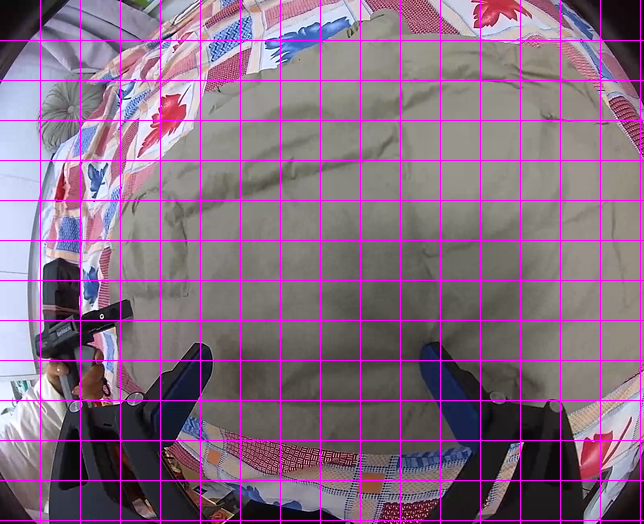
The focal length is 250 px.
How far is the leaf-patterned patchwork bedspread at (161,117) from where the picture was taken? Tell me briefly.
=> 33.3 cm, roughly.
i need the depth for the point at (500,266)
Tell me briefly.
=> About 10.0 cm.
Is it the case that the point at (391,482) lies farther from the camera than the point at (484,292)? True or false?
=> True
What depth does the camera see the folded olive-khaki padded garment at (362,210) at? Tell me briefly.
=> Somewhere near 12.6 cm.
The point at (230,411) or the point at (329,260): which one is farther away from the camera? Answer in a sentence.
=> The point at (230,411) sits farther back.
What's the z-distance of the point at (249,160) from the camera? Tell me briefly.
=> Roughly 15.4 cm.
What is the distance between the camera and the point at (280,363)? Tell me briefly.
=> Close to 14.2 cm.
